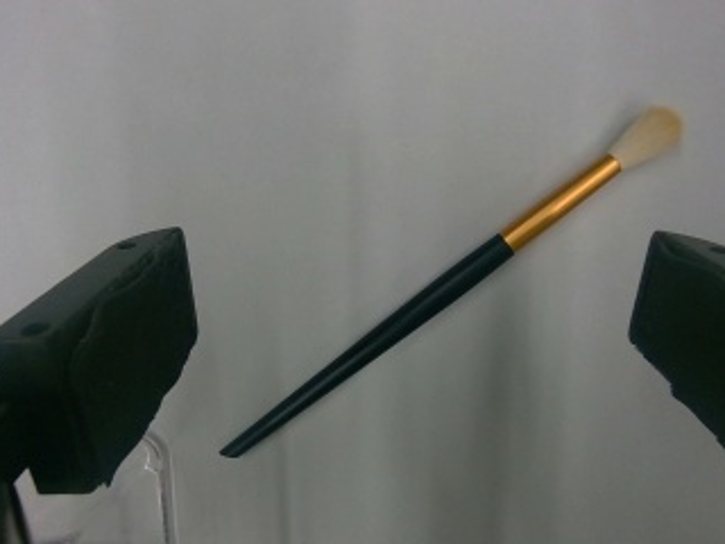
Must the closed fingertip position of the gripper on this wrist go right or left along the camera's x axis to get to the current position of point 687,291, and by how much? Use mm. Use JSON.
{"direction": "right", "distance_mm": 45}

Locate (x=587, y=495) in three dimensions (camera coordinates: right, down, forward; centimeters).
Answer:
(7.1, 7.0, 15.1)

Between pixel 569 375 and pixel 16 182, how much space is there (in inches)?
7.18

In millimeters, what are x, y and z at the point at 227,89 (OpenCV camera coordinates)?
(-40, -54, 146)

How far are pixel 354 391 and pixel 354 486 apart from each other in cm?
3.3

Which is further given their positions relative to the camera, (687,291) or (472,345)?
(472,345)

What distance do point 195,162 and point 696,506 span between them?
0.611 ft

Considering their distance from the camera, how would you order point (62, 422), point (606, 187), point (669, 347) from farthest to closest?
point (606, 187)
point (669, 347)
point (62, 422)

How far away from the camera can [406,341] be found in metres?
0.15

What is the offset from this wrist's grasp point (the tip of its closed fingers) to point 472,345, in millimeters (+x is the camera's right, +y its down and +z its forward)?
(25, 27, 41)

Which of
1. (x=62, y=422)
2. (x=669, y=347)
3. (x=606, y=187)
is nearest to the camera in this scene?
(x=62, y=422)

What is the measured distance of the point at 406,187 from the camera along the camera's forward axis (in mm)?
144

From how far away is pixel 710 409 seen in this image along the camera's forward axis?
0.244 feet

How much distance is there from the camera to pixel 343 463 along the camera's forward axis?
0.16 meters

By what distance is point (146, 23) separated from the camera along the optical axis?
0.15 meters

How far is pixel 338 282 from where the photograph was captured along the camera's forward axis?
0.493ft

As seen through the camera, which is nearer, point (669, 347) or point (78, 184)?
point (669, 347)

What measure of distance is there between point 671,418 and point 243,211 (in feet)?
0.47

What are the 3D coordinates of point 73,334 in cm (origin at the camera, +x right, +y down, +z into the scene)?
(-3.6, 0.8, 6.3)

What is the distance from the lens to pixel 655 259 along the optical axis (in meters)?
0.08

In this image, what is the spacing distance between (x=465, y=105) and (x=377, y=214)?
4.0 cm

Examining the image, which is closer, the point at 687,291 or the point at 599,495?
the point at 687,291

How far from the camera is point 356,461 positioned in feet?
0.52

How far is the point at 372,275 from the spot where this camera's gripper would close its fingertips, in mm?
42

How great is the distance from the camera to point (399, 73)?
0.14m

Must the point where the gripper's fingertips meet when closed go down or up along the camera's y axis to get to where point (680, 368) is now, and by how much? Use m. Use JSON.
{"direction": "down", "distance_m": 0.021}

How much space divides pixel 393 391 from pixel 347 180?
0.07 meters
